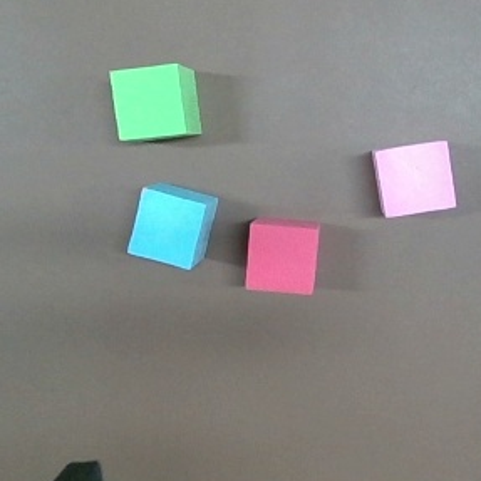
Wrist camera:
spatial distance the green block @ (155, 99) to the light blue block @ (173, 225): 10.9 cm.
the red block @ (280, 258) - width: 5.9 cm.
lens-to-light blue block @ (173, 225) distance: 57.1 cm.
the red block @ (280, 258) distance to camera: 57.3 cm.
